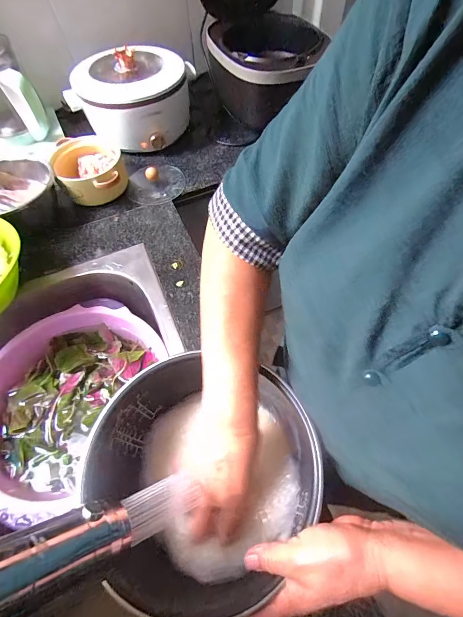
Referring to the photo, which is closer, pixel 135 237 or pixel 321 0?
pixel 135 237

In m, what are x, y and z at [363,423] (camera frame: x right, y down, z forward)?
(0.097, 0.084, 0.229)

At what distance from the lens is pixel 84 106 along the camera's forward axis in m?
0.665

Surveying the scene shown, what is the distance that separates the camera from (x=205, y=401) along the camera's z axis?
1.151 ft

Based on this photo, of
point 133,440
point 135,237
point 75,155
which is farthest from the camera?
point 75,155

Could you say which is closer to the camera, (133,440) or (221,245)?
(221,245)

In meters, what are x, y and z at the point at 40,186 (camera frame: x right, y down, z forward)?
(-0.419, -0.270, 0.692)

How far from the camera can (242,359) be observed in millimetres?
311

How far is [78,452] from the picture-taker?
1.668 ft

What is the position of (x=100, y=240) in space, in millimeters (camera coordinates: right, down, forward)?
(-271, -141, 647)

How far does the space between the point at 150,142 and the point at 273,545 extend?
0.810 metres

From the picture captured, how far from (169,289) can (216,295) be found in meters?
0.276

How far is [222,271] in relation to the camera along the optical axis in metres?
0.310

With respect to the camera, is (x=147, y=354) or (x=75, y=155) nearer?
(x=147, y=354)

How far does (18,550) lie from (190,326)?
0.366 m

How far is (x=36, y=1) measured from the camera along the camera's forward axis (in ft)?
2.323

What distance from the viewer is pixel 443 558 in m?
0.231

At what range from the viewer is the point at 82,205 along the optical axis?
67.9cm

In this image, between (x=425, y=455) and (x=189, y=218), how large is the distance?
0.601m

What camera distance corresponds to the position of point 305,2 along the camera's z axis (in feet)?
3.031

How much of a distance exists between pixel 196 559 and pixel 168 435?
0.459 feet

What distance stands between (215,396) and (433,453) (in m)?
0.198

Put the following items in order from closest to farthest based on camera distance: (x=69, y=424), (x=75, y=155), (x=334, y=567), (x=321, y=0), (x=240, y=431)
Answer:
(x=334, y=567)
(x=240, y=431)
(x=69, y=424)
(x=75, y=155)
(x=321, y=0)
